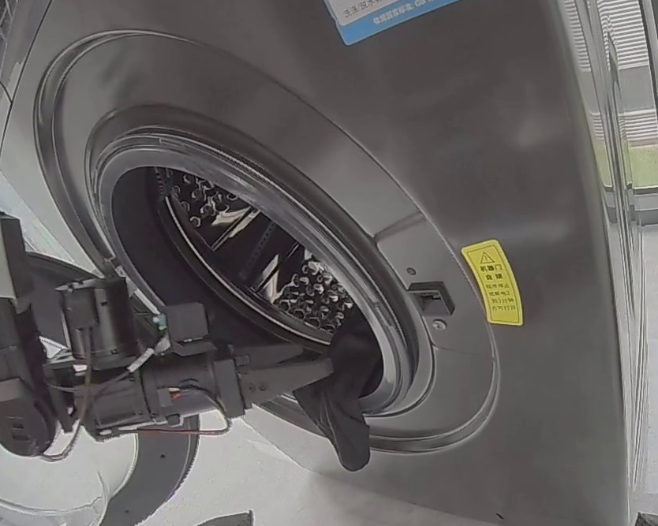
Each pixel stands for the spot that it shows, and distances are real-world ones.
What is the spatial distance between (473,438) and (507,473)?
0.237 ft

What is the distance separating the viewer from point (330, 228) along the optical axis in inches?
9.02

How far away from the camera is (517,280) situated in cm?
17.3

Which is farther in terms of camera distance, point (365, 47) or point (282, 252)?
point (282, 252)

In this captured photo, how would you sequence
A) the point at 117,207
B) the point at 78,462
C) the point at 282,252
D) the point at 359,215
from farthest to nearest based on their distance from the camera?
the point at 282,252
the point at 78,462
the point at 117,207
the point at 359,215

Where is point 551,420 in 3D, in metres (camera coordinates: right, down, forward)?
(0.147, 0.106, 0.234)

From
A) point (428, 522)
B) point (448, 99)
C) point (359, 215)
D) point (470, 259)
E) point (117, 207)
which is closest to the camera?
point (448, 99)

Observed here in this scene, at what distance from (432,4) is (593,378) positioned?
0.647ft

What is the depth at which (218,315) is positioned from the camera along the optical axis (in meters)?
0.501

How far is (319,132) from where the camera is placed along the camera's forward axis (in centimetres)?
18.5

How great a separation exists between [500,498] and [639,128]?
0.777 metres

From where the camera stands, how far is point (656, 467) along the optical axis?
1.320 feet

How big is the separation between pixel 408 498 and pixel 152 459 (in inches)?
15.01

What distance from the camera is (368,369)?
0.397 m

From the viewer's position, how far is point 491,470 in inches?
13.49

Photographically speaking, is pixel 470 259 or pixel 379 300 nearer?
pixel 470 259

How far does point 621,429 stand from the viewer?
0.207m

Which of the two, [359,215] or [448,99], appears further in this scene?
[359,215]

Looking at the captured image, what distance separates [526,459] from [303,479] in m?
0.566

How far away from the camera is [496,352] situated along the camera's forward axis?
0.216 meters

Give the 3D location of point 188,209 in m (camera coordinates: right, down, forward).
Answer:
(-0.168, -0.065, 0.499)

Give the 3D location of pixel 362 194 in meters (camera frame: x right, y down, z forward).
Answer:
(0.016, -0.033, 0.200)

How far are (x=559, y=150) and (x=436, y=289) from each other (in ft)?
0.353
